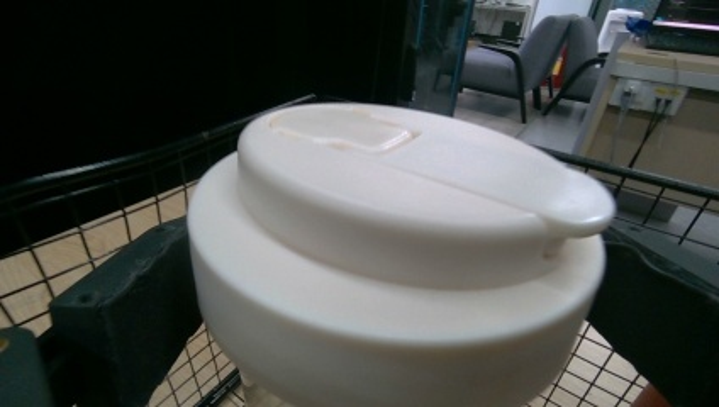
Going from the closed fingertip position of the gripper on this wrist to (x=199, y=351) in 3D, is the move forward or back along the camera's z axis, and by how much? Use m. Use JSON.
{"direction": "forward", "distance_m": 0.134}

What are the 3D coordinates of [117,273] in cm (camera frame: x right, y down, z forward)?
(-4.0, 1.2, 6.1)

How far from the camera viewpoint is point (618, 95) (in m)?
1.118

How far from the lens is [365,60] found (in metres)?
1.248

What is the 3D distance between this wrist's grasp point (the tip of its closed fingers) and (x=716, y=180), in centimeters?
142.9

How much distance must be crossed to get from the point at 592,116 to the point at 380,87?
712 mm

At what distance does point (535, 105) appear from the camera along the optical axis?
3106 mm

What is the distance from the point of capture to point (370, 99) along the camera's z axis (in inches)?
51.28

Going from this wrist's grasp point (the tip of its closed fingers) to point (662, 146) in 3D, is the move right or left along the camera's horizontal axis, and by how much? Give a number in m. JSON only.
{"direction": "right", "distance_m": 0.917}

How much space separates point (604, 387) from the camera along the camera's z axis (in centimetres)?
24.8

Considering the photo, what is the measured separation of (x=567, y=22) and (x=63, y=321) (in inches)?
137.82

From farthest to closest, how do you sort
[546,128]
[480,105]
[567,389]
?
[480,105] > [546,128] > [567,389]

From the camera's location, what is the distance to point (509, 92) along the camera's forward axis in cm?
288.3

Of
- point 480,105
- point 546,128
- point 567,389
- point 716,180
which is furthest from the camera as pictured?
point 480,105

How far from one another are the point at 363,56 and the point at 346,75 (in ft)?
0.296

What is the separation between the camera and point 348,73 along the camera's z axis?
1294mm

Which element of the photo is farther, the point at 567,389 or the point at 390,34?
the point at 390,34

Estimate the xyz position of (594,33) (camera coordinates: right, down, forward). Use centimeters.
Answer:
(182.3, -131.7, 282.9)

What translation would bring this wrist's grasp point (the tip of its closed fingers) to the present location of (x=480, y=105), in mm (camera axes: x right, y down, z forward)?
(1036, -840, 3041)

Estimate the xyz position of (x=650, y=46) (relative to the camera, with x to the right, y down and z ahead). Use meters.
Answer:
(0.979, -0.526, 1.229)

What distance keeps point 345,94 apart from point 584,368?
1.204 metres

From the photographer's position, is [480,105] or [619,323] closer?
[619,323]

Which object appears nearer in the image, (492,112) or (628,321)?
(628,321)

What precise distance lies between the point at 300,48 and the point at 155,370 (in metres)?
1.400

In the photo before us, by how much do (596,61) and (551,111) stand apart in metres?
0.459

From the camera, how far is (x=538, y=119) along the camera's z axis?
2.875 metres

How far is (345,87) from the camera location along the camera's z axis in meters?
1.320
